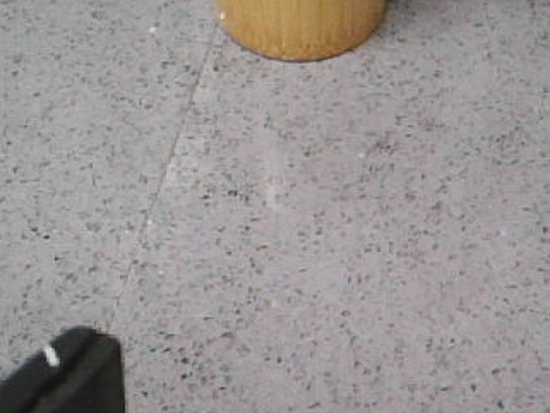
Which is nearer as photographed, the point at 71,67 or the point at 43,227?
the point at 43,227

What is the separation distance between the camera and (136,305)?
12.15 inches

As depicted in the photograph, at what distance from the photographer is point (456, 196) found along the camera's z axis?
326 mm

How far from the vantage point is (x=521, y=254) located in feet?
1.018

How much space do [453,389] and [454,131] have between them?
0.111 meters

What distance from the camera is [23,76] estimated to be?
372mm

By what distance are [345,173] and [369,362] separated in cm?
7.9

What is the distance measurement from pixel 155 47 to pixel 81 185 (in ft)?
0.253

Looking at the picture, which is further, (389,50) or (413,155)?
(389,50)

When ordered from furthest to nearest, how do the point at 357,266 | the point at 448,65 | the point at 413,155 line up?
the point at 448,65 → the point at 413,155 → the point at 357,266

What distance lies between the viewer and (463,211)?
1.057 ft

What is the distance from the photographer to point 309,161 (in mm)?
339

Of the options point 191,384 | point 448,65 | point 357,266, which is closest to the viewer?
point 191,384

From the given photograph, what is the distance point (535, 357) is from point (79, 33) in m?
0.240

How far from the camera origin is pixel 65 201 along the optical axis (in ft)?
1.098

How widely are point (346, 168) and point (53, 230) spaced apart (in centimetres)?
11.4

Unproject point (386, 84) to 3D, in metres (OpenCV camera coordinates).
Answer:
(0.048, -0.052, 0.359)

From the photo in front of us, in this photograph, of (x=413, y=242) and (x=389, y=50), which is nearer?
(x=413, y=242)

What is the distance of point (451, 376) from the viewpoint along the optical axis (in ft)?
0.940

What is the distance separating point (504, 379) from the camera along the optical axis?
0.285 meters

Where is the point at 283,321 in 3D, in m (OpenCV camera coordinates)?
(0.003, 0.040, 0.302)

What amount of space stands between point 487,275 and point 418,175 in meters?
0.050

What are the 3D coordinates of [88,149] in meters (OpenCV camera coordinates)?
(-0.075, -0.023, 0.348)
